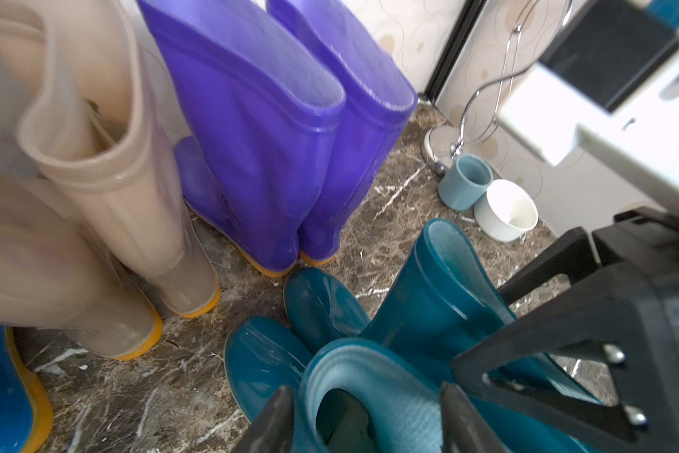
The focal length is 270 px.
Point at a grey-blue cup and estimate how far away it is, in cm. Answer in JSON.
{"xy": [459, 189], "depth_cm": 49.7}
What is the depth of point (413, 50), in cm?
61.6
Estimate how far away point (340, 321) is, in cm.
32.2
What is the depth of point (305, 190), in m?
0.23
